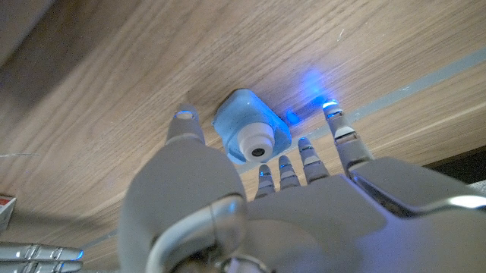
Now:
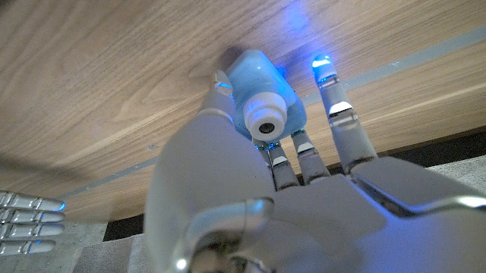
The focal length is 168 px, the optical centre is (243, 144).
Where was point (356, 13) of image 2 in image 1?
[357, 52]
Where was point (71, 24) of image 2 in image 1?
[100, 100]
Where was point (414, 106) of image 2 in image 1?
[435, 123]
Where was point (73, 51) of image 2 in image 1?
[101, 121]
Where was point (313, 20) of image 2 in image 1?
[315, 64]
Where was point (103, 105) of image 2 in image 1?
[125, 161]
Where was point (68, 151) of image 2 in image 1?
[93, 203]
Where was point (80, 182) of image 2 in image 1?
[103, 231]
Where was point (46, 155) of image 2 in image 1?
[74, 210]
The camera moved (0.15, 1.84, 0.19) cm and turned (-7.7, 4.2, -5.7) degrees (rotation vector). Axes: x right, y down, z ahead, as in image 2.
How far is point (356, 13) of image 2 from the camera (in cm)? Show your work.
Match in image 1: (357, 52)
Lens distortion: small, but non-square pixels can throw off triangulation
Estimated depth ≈ 14.5 cm
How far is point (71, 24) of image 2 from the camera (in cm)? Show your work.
Match in image 1: (100, 100)
Lens distortion: small, but non-square pixels can throw off triangulation
Estimated depth ≈ 13.5 cm
